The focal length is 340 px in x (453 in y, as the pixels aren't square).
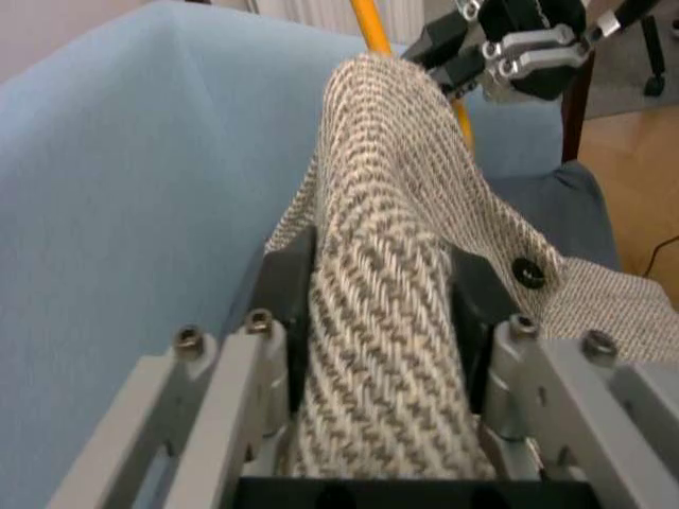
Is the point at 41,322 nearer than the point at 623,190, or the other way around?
the point at 41,322

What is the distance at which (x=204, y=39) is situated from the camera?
1.947 feet

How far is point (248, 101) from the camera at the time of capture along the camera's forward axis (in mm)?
630

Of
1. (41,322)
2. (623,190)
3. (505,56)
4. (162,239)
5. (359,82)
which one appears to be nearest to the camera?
(359,82)

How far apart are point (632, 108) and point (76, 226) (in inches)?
65.83

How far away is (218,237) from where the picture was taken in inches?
25.89

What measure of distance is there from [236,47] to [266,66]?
0.057 m

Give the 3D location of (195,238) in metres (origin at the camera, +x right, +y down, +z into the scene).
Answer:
(-0.245, -0.021, 0.605)

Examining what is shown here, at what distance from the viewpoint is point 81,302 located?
0.421 meters

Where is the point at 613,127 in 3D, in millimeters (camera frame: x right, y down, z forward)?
(995, -338, 1222)

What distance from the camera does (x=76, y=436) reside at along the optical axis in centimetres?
40.1

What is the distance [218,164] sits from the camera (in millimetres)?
670

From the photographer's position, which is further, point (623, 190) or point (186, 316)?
point (623, 190)

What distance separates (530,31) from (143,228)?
509 millimetres

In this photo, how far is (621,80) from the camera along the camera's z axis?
1.358 metres

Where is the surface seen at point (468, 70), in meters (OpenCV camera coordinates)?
(0.087, -0.090, 0.225)

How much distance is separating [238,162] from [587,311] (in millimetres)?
600

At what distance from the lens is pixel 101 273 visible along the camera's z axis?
448 millimetres

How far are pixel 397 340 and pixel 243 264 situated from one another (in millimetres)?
660

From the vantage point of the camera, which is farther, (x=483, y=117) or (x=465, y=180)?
(x=483, y=117)

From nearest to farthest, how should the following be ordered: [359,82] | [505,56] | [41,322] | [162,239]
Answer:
[359,82]
[505,56]
[41,322]
[162,239]

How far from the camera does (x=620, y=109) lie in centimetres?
126.7

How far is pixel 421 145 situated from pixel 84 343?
45.3 cm
